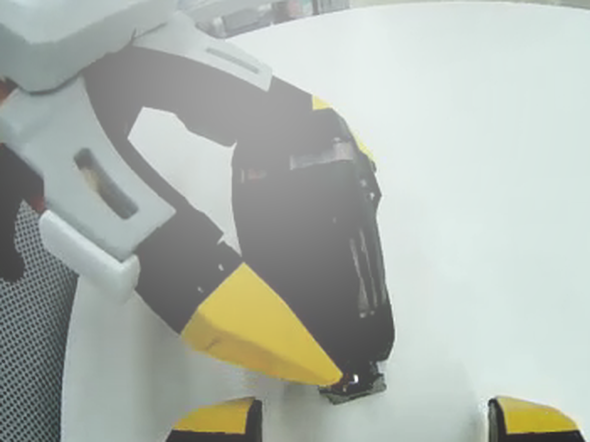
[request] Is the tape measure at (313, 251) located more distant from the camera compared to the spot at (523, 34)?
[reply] No.
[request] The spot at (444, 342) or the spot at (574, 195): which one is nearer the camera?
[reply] The spot at (444, 342).
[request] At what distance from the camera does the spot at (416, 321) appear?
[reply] Approximately 15.0 cm.
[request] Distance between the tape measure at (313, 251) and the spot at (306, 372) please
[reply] Approximately 3.6 cm.
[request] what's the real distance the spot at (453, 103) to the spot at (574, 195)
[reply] Approximately 11.9 cm.
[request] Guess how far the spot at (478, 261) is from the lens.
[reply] Approximately 16.0 cm.
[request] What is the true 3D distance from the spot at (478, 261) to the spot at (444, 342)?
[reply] Approximately 4.7 cm.
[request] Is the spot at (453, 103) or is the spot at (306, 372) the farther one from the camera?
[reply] The spot at (453, 103).
